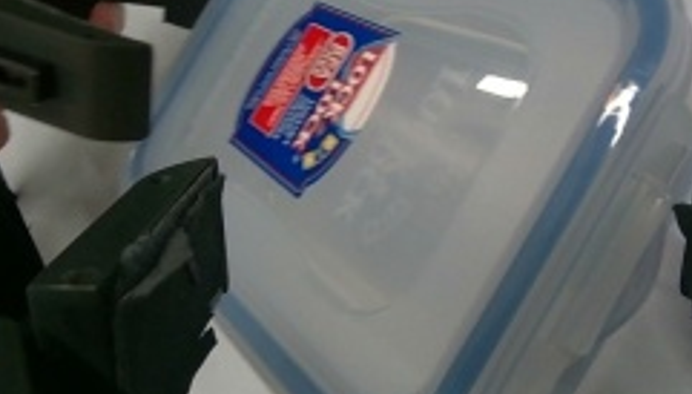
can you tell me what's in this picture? a close-up of a clear plastic container with blue edging and a blue and red label, with dark gripper fingers at the left.
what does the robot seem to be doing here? handling a plastic food container
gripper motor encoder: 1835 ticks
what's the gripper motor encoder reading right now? 1835 ticks
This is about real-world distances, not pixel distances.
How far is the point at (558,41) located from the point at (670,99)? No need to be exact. 2 cm
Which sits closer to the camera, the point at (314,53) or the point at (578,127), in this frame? the point at (578,127)
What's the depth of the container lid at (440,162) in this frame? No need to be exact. 10 cm
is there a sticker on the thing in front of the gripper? yes, there is
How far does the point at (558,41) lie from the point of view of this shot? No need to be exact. 9 cm
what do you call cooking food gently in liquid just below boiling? simmering
